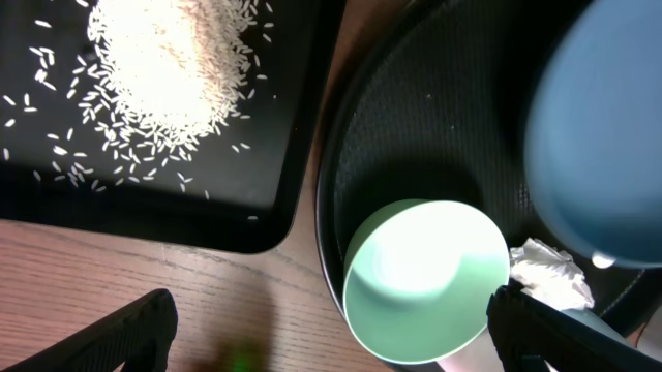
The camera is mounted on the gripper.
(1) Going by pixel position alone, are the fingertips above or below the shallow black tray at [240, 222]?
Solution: below
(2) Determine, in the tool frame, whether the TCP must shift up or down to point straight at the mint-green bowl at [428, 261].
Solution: down
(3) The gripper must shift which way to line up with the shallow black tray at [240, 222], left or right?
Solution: left
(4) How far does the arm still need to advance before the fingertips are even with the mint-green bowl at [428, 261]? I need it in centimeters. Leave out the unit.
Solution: 14.6
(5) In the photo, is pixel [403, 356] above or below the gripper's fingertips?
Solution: below
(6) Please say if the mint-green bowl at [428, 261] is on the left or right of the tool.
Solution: right
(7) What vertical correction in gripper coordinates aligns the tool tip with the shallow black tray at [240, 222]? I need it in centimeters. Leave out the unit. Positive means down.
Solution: 5.4
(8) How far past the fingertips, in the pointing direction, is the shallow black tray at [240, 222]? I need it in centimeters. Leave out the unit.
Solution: 13.0
